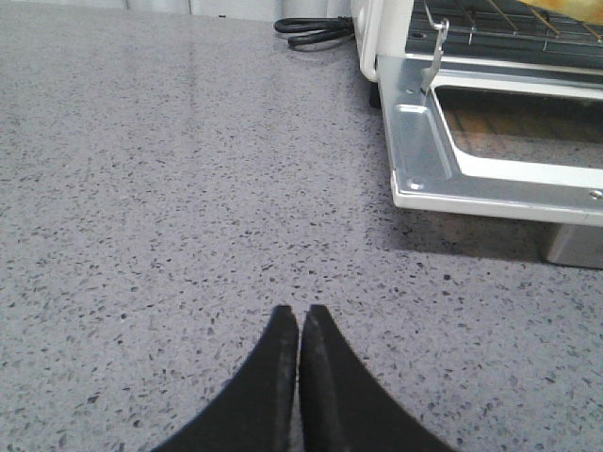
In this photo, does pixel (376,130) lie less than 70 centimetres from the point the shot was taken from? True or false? true
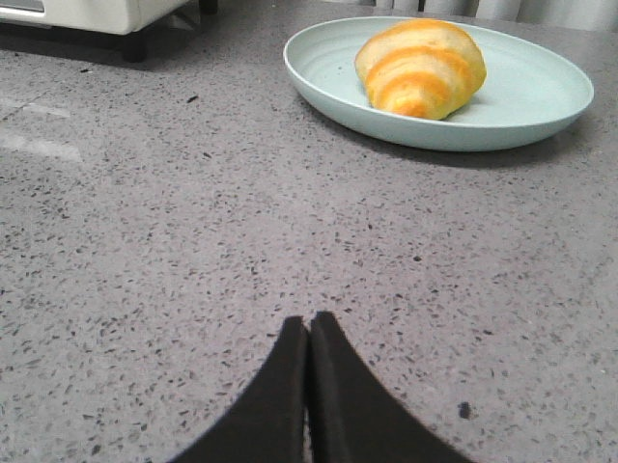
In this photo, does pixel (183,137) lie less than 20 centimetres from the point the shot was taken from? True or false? false
